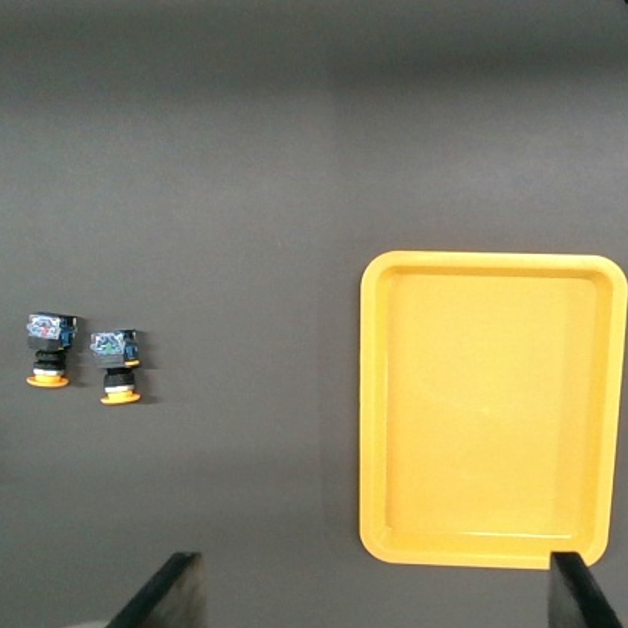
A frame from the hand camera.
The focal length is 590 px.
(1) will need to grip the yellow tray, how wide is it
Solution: approximately 0.265 meters
